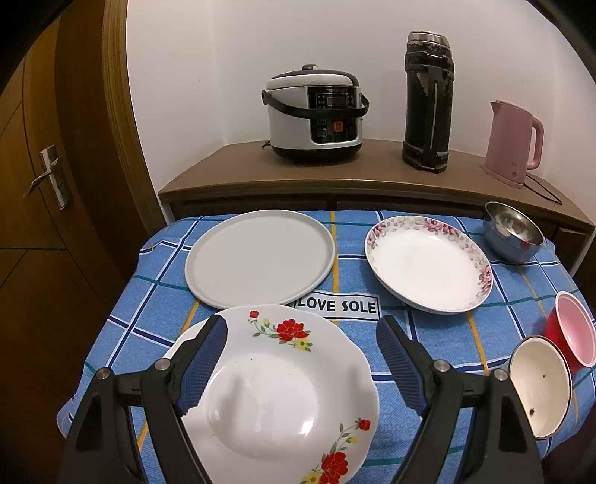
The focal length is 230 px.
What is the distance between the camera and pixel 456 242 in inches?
10.78

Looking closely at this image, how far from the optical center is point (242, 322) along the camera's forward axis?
196mm

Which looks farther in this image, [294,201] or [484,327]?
[294,201]

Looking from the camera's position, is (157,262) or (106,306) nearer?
(157,262)

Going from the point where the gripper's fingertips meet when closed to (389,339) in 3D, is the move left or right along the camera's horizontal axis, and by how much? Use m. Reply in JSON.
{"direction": "right", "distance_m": 0.042}

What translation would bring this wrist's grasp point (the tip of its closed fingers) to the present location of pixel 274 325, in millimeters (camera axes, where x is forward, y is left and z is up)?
(64, 22, -27)

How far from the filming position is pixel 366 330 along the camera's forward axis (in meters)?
0.21

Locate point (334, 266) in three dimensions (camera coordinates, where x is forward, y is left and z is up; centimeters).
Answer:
(27.8, -4.3, -1.3)

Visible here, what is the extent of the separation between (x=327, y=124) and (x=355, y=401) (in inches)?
16.86

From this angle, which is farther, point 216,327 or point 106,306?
point 106,306

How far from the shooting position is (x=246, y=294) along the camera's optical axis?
9.81 inches

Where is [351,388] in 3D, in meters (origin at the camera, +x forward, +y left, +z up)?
(0.145, -0.038, -0.098)

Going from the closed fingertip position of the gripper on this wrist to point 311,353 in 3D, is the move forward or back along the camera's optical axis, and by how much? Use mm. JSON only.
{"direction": "forward", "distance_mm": 47}

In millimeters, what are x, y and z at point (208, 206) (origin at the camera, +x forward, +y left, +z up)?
(437, 189, 102)

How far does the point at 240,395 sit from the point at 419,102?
552 millimetres

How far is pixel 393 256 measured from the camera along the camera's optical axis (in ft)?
0.90

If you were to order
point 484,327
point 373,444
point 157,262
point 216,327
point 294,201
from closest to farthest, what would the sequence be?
point 216,327, point 373,444, point 484,327, point 157,262, point 294,201

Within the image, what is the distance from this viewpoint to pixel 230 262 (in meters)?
0.29

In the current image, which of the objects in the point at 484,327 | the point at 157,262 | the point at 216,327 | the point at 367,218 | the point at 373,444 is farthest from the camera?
the point at 367,218

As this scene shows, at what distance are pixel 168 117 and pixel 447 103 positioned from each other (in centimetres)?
62.3

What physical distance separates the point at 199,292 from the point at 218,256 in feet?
0.23

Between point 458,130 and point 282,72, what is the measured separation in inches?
25.05

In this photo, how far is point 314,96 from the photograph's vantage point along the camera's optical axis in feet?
1.13

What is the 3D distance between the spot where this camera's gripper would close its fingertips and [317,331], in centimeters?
6.2

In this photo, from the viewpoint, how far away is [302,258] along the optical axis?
0.29m

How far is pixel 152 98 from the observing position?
0.33 metres

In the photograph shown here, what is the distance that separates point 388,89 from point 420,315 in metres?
0.70
